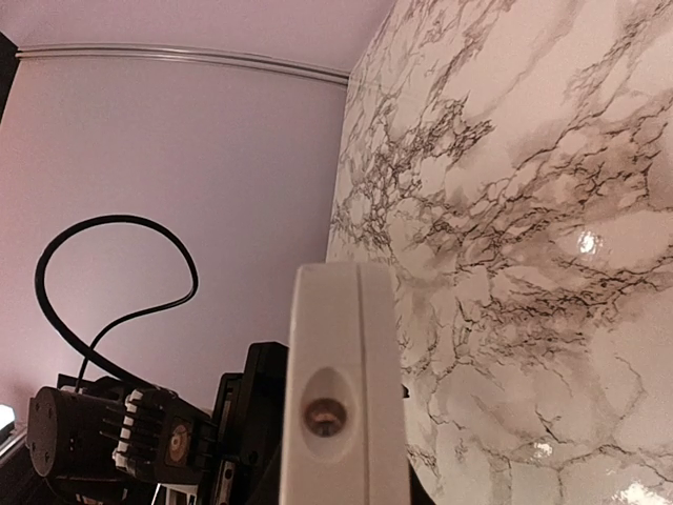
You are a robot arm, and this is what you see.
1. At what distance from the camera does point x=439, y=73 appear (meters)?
0.334 meters
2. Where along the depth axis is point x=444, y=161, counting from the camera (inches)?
12.3 inches
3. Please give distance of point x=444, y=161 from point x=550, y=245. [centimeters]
15.8 centimeters
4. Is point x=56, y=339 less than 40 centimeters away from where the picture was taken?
no
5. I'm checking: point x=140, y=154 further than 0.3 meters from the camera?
yes
